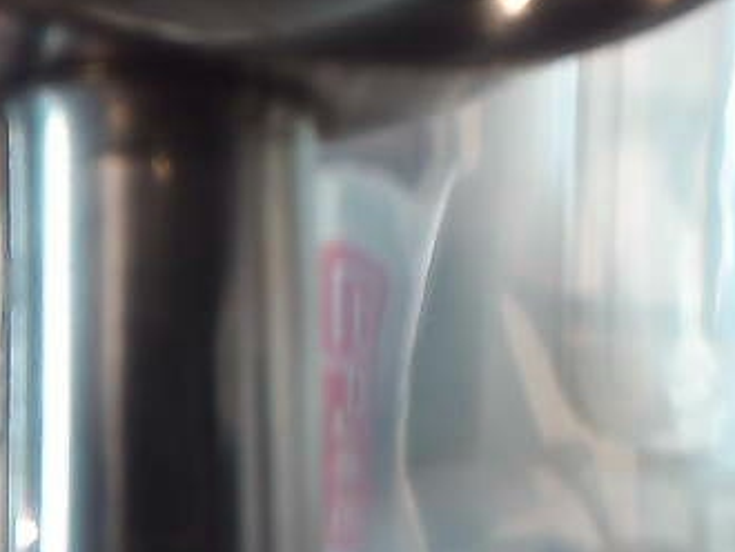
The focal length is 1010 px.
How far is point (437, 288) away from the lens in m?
0.26

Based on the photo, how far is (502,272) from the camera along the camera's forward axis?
259mm

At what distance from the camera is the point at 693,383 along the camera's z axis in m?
0.23

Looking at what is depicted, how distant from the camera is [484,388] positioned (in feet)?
0.86

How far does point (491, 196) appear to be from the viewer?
26.1 centimetres

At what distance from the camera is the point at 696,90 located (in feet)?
0.75

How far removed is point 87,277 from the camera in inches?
2.93

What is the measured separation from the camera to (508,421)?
260 mm

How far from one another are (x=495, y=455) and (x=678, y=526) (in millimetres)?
49

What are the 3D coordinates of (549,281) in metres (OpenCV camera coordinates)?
(0.045, 0.001, 0.253)

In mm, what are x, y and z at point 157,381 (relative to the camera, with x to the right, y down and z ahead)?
(-15, 8, 73)

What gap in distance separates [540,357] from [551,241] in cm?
2.9

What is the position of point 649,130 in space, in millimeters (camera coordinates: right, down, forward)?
(65, -34, 237)

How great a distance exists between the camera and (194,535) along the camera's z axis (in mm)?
70

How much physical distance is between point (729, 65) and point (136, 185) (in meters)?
0.18
